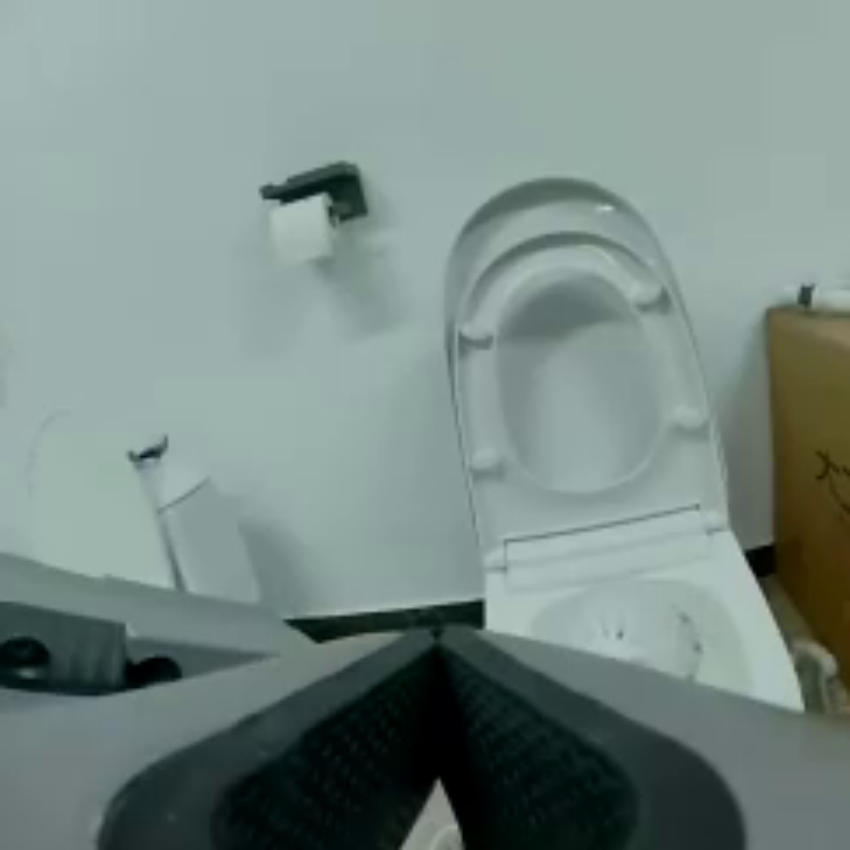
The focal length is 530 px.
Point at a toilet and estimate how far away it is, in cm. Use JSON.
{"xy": [627, 606], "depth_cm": 71.2}
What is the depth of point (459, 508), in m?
1.17
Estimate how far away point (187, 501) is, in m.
0.96
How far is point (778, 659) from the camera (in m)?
0.49
